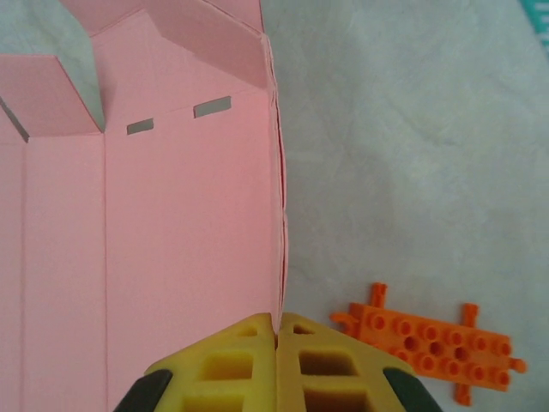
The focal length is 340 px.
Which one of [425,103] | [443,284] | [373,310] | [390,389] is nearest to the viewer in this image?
[390,389]

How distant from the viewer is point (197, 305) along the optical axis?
0.425 ft

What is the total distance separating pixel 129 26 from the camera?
154 mm

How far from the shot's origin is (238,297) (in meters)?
0.122

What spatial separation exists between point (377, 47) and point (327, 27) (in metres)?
0.039

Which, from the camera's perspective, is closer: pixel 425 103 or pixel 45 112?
pixel 45 112

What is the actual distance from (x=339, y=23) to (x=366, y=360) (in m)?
0.238

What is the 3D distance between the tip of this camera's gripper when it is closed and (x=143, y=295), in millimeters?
76

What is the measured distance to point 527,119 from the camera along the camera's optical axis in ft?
0.836

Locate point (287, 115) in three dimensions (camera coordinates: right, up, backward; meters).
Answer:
(0.011, 0.060, -0.219)

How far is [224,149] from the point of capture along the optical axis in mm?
132

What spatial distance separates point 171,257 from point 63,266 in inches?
2.40

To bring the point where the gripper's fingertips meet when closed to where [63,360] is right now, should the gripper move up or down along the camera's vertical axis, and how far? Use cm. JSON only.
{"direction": "down", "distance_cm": 3.5}

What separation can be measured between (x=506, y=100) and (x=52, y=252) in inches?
12.46

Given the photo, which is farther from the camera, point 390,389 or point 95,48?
point 95,48

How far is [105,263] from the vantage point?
0.157 m

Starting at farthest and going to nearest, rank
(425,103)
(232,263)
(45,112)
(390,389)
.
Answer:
(425,103)
(45,112)
(232,263)
(390,389)

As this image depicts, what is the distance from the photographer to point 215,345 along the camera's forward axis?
7.3 cm

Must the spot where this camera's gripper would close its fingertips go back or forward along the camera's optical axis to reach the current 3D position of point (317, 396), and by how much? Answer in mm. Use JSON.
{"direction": "back", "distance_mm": 35}

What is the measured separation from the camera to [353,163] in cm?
22.2

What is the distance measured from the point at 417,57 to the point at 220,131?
0.617 feet

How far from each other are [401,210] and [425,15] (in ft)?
0.508

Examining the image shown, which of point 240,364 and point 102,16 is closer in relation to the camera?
point 240,364

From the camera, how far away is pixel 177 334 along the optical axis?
13.3 centimetres

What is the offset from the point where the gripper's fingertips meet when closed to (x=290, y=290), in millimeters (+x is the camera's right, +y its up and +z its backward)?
(10, -14, -107)

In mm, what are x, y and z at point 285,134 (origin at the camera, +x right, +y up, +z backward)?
(9, 47, -217)

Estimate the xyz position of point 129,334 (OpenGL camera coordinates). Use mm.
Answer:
(-61, -55, -145)
